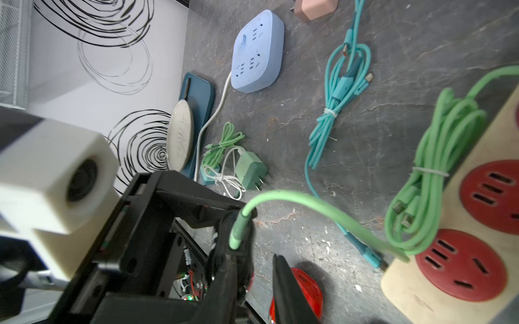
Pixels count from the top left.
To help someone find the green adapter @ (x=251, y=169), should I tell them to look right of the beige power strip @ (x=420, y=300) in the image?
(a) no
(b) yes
a

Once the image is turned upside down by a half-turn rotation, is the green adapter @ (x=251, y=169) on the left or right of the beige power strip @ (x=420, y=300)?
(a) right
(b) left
a

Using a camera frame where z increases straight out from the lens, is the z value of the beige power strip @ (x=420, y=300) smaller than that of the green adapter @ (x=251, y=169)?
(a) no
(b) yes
b

